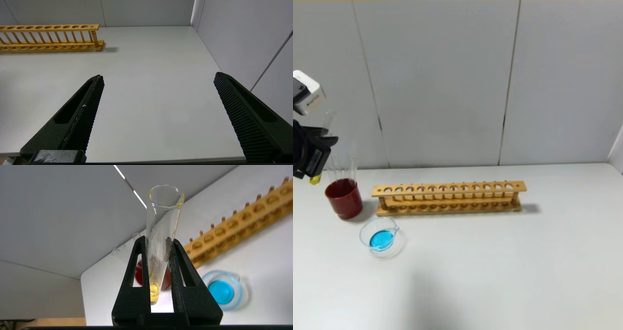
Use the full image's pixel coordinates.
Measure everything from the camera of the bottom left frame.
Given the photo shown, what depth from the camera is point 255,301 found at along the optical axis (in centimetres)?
32.0

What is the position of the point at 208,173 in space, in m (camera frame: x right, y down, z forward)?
(0.198, -0.231, 0.462)

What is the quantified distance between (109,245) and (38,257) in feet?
0.755

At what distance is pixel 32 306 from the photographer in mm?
663

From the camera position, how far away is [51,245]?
455mm

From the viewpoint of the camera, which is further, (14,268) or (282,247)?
(14,268)

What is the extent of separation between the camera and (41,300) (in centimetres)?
65.8

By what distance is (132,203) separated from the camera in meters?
0.453

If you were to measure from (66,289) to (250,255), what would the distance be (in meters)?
0.709

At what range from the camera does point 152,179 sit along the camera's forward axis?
415 millimetres

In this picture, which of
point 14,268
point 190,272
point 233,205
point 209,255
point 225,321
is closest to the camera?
point 190,272

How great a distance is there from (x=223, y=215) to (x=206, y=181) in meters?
0.140

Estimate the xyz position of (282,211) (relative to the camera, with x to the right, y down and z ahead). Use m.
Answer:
(0.327, -0.084, 0.350)

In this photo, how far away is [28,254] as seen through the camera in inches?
17.47

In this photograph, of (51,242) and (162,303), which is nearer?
(162,303)

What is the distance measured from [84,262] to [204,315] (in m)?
0.570

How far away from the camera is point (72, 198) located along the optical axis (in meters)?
0.373
